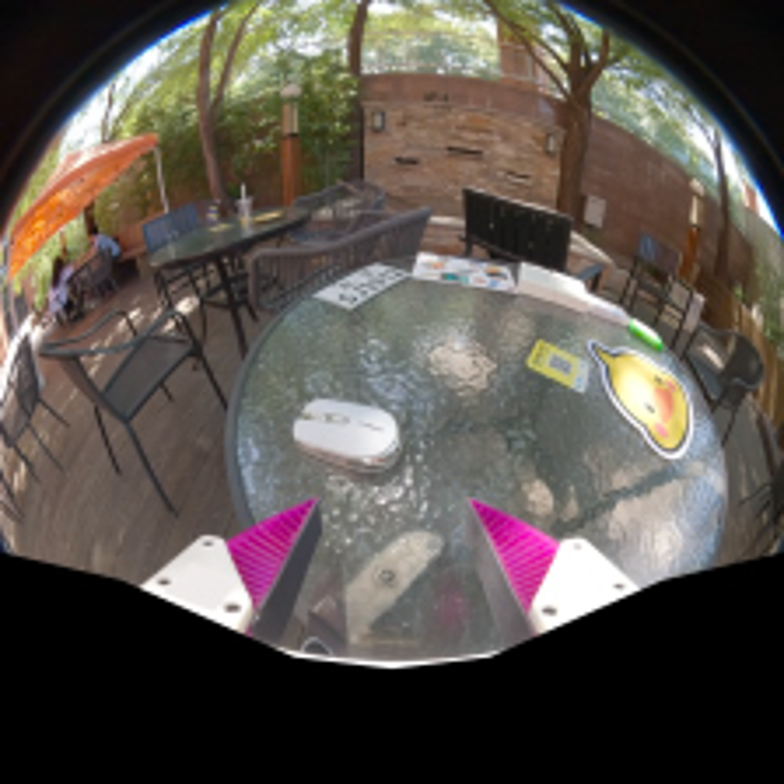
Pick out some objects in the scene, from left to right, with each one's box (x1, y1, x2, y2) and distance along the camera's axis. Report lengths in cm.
- black metal chair: [248, 206, 430, 312]; 75.7 cm
- black metal chair: [290, 182, 385, 245]; 203.9 cm
- white computer mouse: [294, 399, 399, 472]; 26.2 cm
- black metal chair: [462, 189, 606, 290]; 97.7 cm
- yellow card: [528, 340, 588, 392]; 38.8 cm
- white box: [584, 196, 606, 228]; 299.0 cm
- green marker: [626, 318, 665, 350]; 46.0 cm

